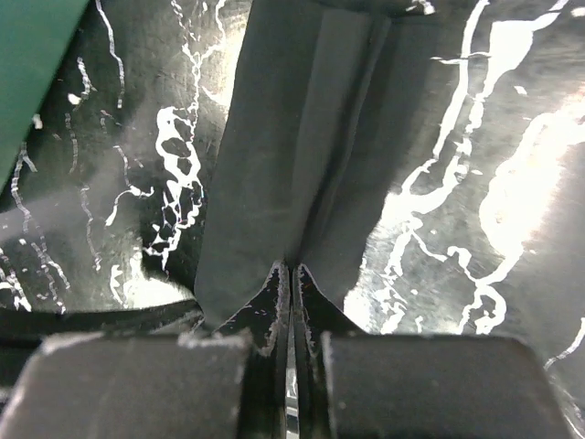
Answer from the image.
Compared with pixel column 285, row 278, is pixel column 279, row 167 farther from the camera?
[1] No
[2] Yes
2
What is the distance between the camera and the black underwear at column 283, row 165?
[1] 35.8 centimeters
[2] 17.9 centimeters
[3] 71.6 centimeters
2
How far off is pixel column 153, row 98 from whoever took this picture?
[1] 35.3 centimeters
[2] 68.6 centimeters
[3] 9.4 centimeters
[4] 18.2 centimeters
4
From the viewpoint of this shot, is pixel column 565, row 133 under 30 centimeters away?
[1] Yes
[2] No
1
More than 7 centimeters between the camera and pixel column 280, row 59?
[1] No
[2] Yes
2
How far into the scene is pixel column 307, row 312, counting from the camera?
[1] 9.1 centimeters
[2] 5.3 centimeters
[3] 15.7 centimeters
1
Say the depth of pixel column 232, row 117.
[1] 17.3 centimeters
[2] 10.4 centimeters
1
